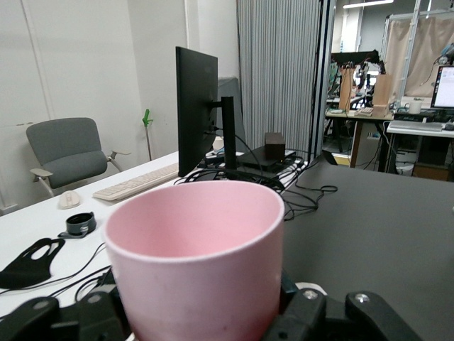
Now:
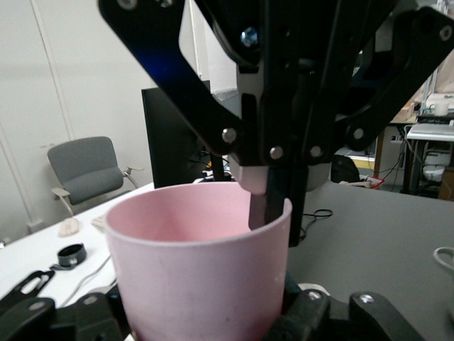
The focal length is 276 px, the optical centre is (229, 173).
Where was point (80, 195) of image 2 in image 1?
[61, 178]
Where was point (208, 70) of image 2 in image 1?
hidden
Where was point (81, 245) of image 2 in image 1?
[91, 214]
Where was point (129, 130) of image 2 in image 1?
[112, 114]
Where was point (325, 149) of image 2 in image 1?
moved
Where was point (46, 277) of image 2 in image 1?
[55, 244]
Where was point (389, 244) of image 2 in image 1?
[396, 213]
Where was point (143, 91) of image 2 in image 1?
[177, 48]
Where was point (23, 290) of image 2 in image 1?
[32, 257]
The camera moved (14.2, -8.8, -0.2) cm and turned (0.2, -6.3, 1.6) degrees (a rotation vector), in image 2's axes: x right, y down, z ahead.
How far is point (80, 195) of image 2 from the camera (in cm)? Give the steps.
Match in image 1: (61, 178)
Lens distortion: small
With the camera's turn undone = (61, 178) rotated by (-0.2, 6.3, -1.6) degrees = (100, 183)
Parallax in x = 100 - 80 = 20 px
Pixels from centre = 100 - 229 = -129 px
Depth = (focal length × move right - pixels from centre × move ahead) / parallax = (276 × 14.2 - (-129) × (-0.2)) / 20 = (3919.2 - 25.8) / 20 = 3893.4 / 20 = 194.7 cm
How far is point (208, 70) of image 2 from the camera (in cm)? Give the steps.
Match in image 1: hidden, so can't triangulate
Estimated depth ≈ 212.7 cm
